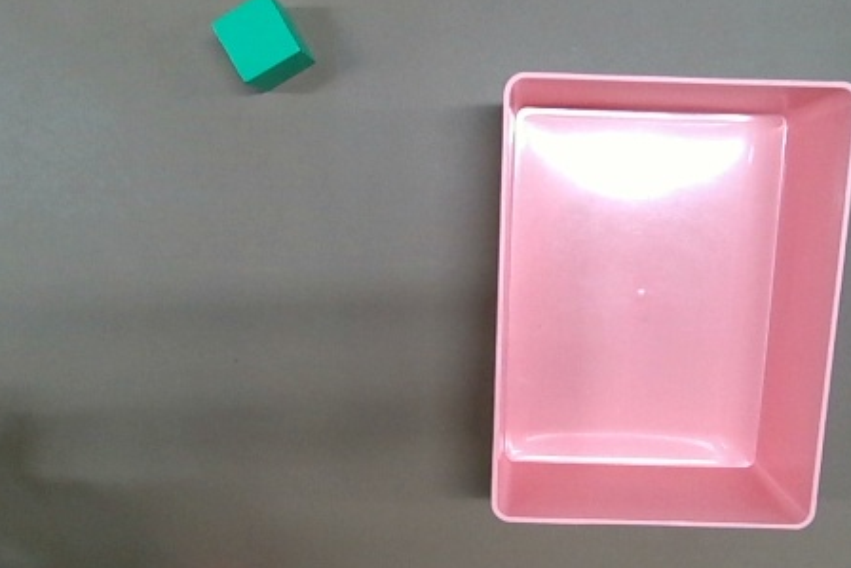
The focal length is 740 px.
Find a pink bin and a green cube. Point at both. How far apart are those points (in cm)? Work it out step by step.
Pink bin: at (677, 208), depth ~ 59.8 cm
Green cube: at (259, 37), depth ~ 53.8 cm
Offset across the image ~ 34.3 cm
Depth offset = 59.8 - 53.8 = 6.0 cm
Distance = sqrt(offset across the image**2 + depth offset**2) = sqrt(34.3**2 + 6.0**2) = 34.8 cm
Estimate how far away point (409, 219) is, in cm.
60.5
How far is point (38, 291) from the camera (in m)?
0.622
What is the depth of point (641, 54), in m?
0.577
